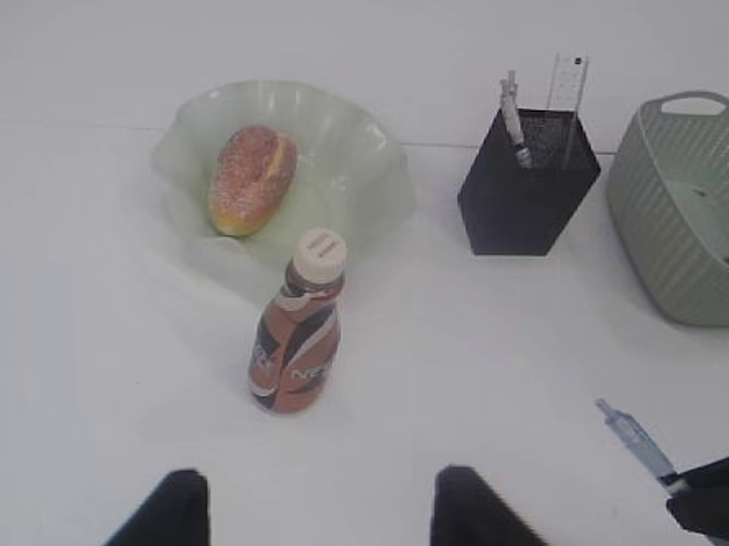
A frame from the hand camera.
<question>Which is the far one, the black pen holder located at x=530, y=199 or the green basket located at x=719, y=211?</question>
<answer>The green basket.</answer>
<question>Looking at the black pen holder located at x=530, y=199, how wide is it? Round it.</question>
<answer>10 centimetres.</answer>
